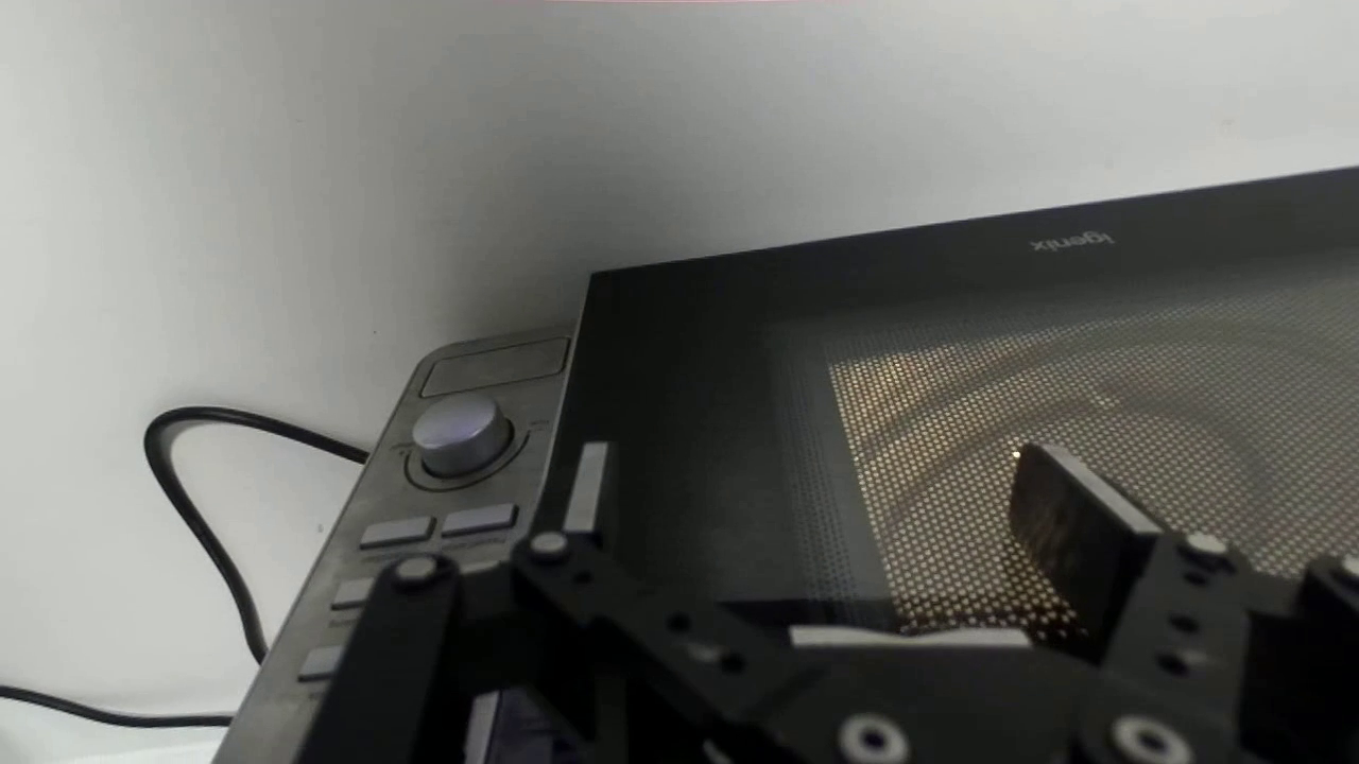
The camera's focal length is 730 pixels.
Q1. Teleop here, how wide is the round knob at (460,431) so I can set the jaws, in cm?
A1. Around 2.9 cm

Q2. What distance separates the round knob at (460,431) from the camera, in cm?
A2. Around 24.2 cm

